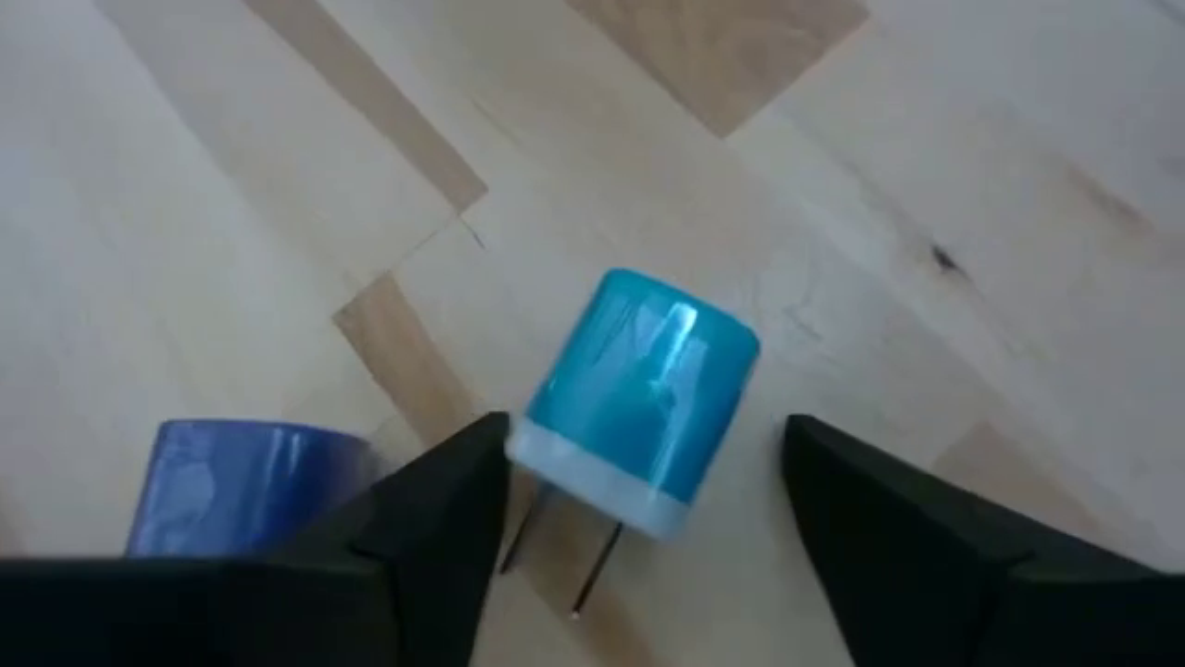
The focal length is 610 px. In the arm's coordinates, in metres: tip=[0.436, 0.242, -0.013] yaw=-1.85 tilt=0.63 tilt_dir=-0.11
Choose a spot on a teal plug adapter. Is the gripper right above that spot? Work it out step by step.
Teal plug adapter: pixel (645, 402)
Spot straight below the gripper: (651, 439)
Gap right in the image ≈ 0.000 m
Gap up in the image ≈ 0.002 m
Image right, in the arm's axes = (cos(yaw), sin(yaw)) = (cos(-1.85), sin(-1.85)) = (-0.276, -0.961)
Image up, in the arm's axes = (-sin(yaw), cos(yaw)) = (0.961, -0.276)
Move = gap right × image right + gap up × image up = 0.000 × (-0.276, -0.961) + 0.002 × (0.961, -0.276) = (0.002, -0.001) m
Goal = tip + move = (0.436, 0.242) + (0.002, -0.001) = (0.438, 0.241) m
Length of the move = √(0.002² + (-0.001)²) = 0.002 m
Lined up (within 0.02 m)? 0.002 < 0.02, so yes
